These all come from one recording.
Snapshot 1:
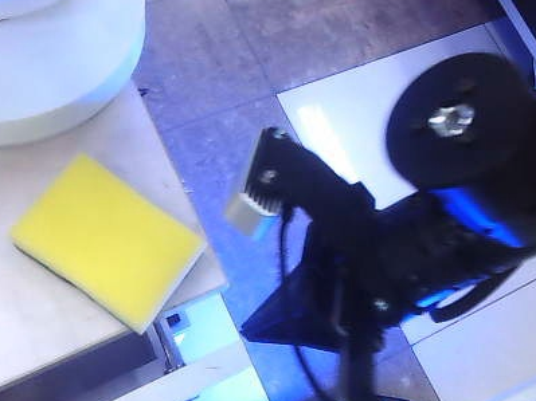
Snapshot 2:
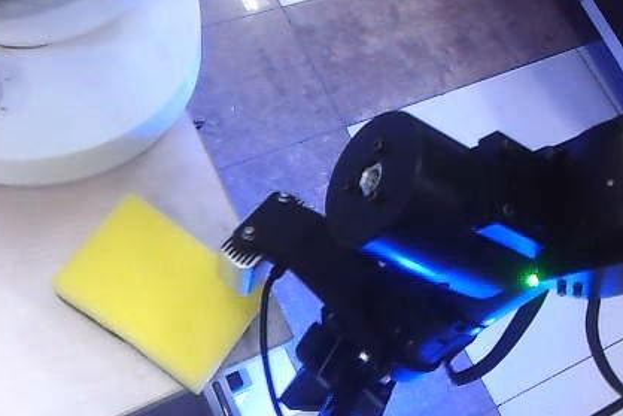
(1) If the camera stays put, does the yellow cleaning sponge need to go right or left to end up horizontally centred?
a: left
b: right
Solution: b: right
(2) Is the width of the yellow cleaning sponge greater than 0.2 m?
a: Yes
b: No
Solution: b: No
